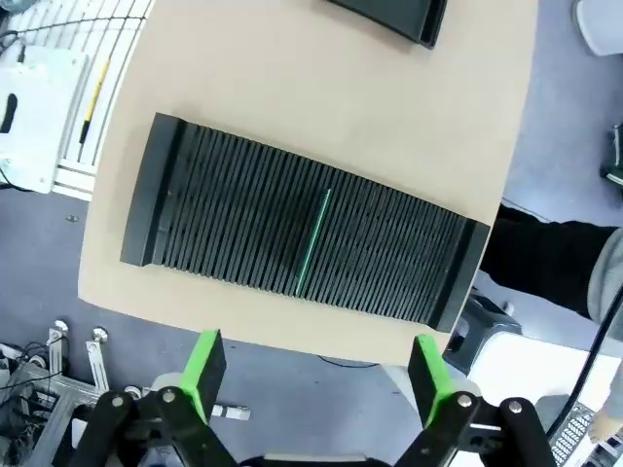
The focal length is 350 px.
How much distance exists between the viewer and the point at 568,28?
4.781 feet

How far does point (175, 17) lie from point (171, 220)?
0.267 metres

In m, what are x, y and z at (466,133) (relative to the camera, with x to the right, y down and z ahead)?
(0.242, -0.169, 0.491)

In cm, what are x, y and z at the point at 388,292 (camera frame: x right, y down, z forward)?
(11.0, 7.3, 48.9)

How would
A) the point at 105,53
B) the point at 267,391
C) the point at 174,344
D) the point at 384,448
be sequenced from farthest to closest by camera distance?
the point at 384,448 > the point at 267,391 > the point at 174,344 > the point at 105,53

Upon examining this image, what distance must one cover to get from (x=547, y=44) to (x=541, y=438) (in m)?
2.264

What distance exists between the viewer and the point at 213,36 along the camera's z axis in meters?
0.378

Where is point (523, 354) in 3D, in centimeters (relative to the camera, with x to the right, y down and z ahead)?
(47.2, 25.2, 65.1)

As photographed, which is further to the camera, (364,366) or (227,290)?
(364,366)

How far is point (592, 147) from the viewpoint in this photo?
66.83 inches

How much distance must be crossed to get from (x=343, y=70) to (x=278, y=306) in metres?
0.335

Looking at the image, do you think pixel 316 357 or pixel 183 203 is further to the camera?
pixel 316 357

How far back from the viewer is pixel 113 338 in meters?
1.299

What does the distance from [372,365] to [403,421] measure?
53.2 cm

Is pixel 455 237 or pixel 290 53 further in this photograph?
pixel 455 237

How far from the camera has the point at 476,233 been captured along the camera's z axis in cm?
48.1

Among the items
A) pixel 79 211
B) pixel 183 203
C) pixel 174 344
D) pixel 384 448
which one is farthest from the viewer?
pixel 384 448

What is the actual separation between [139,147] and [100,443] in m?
0.397

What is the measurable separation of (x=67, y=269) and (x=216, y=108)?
122.4 centimetres

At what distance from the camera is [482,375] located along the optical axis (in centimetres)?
62.6

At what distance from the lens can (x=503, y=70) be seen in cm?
48.0

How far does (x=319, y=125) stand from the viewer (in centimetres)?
43.8

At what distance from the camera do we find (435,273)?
503 mm
